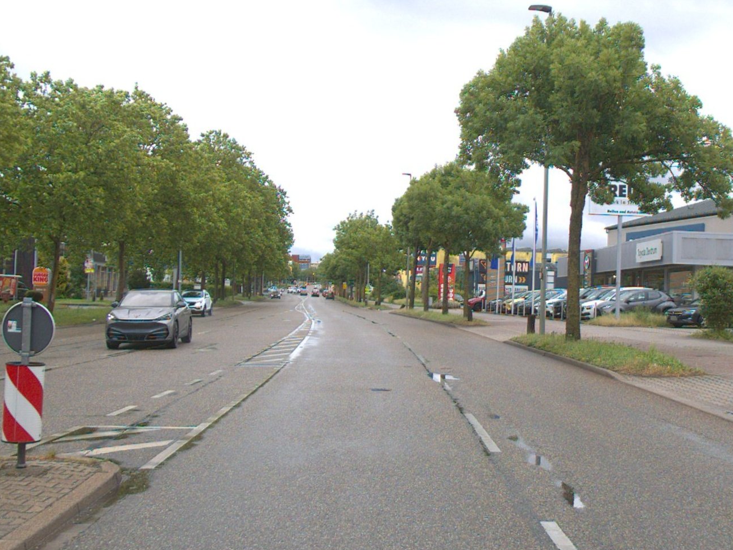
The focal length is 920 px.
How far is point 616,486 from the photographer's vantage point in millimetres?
7688

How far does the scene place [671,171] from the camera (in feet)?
78.9

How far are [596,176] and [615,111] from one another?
1935mm

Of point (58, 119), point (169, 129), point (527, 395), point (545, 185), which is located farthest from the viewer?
point (169, 129)

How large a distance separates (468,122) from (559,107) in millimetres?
2401

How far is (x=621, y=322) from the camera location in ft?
136

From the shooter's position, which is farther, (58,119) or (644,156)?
(58,119)

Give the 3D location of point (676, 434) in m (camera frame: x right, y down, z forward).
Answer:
(3.58, 1.75, 10.40)

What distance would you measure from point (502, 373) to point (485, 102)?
6.44 meters

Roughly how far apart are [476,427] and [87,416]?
200 inches

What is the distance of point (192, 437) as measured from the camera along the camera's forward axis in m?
10.4

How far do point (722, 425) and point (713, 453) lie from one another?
2.10m

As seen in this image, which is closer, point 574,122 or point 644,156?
point 574,122

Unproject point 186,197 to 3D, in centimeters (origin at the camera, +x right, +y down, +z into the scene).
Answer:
(-1058, -433, 5460)

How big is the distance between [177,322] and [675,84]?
14812 millimetres

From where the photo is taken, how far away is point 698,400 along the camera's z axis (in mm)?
13613

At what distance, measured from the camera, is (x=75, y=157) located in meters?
39.2

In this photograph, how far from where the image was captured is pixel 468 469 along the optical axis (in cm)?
842

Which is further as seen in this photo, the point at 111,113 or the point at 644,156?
the point at 111,113

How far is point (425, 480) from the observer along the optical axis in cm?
783

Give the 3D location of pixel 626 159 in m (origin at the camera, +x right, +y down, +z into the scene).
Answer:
(6.83, -2.89, 23.85)

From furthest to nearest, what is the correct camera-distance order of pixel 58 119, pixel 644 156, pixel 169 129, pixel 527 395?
pixel 169 129 > pixel 58 119 > pixel 644 156 > pixel 527 395

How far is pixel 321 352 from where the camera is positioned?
81.0ft
